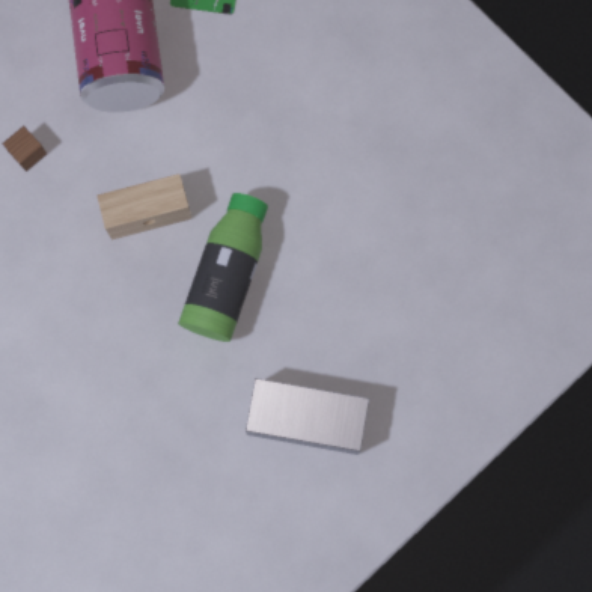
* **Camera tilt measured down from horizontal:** 78 degrees
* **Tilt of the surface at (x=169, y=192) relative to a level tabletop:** 0 degrees
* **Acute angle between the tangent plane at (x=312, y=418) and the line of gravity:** 90 degrees
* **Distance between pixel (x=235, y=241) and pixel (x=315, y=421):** 14.8 cm
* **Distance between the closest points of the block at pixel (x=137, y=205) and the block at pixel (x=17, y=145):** 6.4 cm
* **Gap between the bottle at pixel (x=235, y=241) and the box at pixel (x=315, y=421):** 3.6 cm
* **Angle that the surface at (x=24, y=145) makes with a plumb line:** 89 degrees
